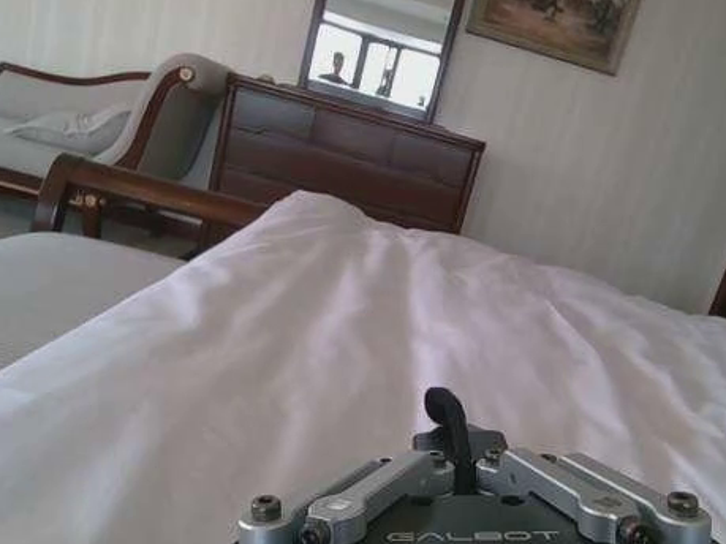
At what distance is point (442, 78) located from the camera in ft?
10.327

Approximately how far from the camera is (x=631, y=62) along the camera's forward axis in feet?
10.273

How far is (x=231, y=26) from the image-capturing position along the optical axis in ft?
10.491

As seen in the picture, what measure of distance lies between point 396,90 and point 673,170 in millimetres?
1531

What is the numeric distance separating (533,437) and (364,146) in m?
2.453

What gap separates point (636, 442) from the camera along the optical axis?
48.3 cm

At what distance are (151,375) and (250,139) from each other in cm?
255.6

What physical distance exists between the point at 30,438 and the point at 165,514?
0.236ft

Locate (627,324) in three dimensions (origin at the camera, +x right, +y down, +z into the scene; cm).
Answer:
(42.0, 8.4, 95.6)

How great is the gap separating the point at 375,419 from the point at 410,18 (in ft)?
9.902

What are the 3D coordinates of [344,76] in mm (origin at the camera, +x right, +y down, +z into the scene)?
(-87, -973, 3188)

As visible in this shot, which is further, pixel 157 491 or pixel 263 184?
pixel 263 184

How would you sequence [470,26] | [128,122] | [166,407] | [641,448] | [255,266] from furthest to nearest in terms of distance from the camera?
[470,26] > [128,122] > [255,266] > [641,448] > [166,407]

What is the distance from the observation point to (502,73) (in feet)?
10.449

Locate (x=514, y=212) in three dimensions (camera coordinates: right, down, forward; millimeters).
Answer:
(822, -318, 3330)

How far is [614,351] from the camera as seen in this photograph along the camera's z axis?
0.767 m

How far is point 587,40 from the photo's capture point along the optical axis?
311.5 cm

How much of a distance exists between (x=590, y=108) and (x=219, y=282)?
119.59 inches

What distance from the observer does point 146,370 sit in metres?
0.383

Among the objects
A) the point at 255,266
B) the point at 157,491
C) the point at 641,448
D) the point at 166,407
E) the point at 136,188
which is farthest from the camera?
the point at 136,188

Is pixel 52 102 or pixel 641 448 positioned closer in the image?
pixel 641 448

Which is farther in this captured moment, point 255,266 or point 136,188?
point 136,188

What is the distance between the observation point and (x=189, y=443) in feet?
1.067
